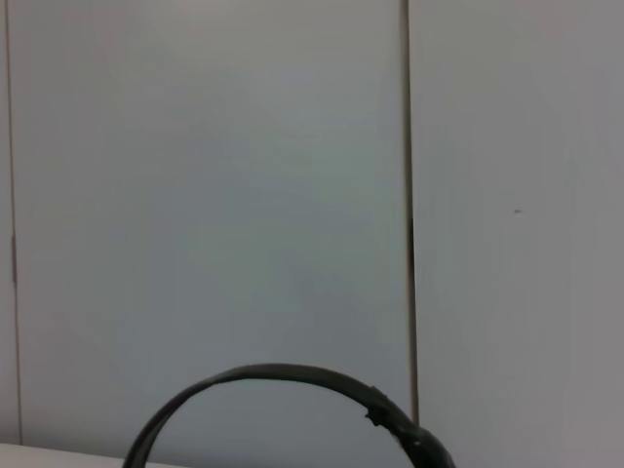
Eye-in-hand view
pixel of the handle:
x=284, y=374
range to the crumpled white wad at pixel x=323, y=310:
Not in view.
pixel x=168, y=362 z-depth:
53cm.
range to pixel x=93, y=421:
56cm.
